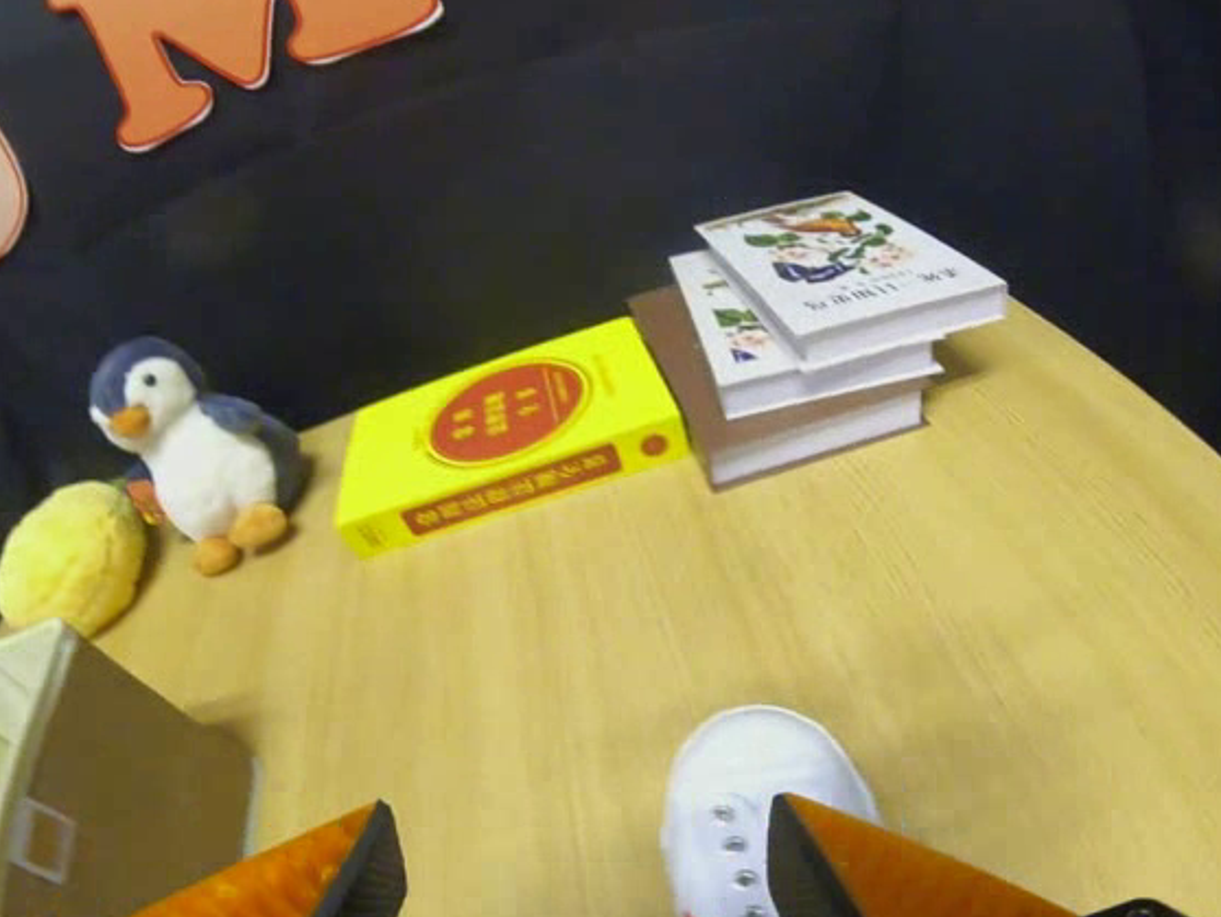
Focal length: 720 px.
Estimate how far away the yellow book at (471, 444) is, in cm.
54.5
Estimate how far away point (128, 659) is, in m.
0.511
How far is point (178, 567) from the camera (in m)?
0.599
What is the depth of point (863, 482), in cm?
41.9
